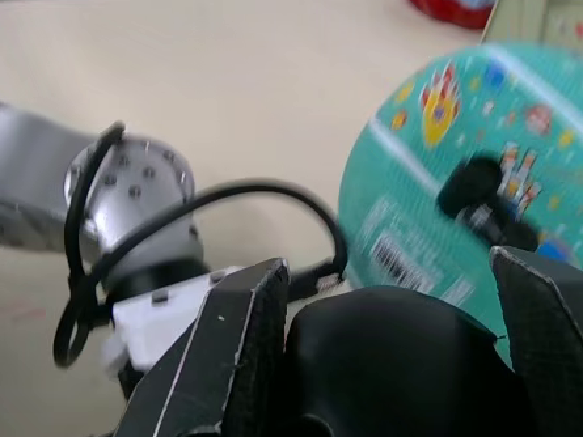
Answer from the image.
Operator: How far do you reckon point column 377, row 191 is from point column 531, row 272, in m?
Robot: approximately 0.146 meters
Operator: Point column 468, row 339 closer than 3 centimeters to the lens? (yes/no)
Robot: no
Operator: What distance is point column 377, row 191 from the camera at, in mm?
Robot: approximately 220 millimeters
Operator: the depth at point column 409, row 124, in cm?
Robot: approximately 21.6 centimeters
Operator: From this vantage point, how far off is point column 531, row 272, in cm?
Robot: approximately 7.6 centimeters
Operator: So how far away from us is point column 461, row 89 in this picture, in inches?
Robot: approximately 8.2 inches
